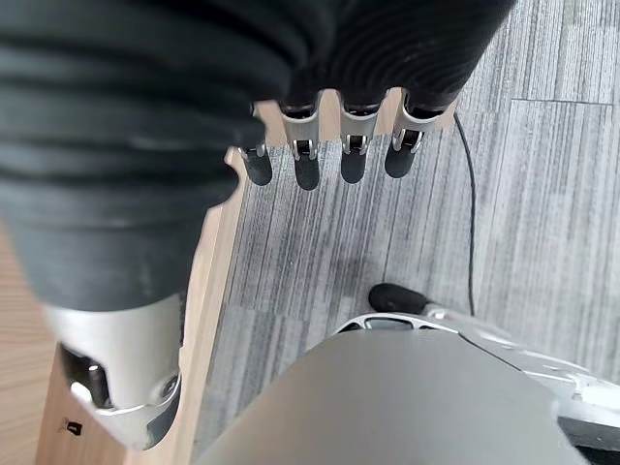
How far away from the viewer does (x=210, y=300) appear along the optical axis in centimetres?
63.2

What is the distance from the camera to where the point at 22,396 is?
598 millimetres

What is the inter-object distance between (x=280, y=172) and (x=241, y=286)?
26.2cm

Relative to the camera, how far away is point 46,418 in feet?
2.13

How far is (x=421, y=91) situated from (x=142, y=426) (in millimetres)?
129

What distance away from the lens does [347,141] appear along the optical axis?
15.5cm

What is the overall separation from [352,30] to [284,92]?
1.8 centimetres

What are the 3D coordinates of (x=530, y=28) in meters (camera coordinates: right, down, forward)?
(0.436, -0.408, 0.557)

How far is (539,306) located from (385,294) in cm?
25.3

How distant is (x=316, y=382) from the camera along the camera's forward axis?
0.10 meters

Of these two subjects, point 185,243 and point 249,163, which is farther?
point 249,163

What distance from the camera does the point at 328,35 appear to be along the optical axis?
0.200ft

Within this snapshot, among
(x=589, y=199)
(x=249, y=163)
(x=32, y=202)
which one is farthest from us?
(x=589, y=199)

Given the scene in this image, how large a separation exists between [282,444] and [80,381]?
2.03 inches

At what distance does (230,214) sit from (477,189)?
479 millimetres

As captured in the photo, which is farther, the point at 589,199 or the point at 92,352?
the point at 589,199

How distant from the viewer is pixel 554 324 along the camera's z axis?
0.51 metres

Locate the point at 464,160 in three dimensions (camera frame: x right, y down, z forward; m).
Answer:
(0.315, -0.163, 0.569)

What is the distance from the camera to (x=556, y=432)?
3.36 inches

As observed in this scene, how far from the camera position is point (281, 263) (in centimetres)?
64.5

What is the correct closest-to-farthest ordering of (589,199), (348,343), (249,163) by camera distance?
(348,343) < (249,163) < (589,199)

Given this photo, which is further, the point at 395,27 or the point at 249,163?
the point at 249,163

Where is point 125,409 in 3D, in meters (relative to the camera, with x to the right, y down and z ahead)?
(-0.046, 0.043, 0.082)
